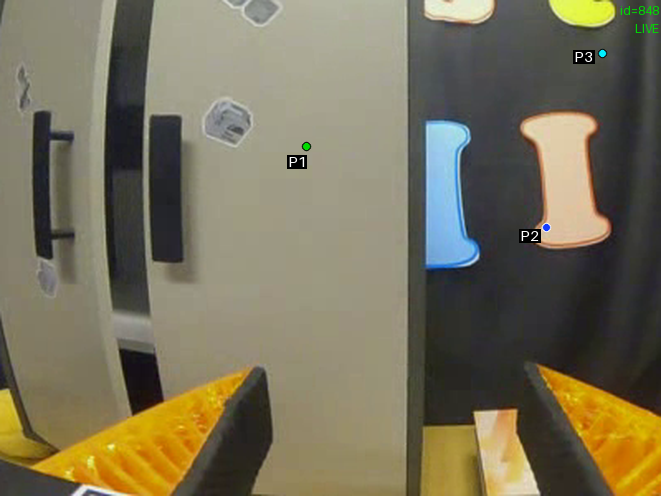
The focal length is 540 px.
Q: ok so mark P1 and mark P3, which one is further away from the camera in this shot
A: Mark P3.
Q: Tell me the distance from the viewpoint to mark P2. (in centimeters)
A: 95.5 centimetres.
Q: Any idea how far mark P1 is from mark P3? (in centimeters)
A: 87.5 centimetres.
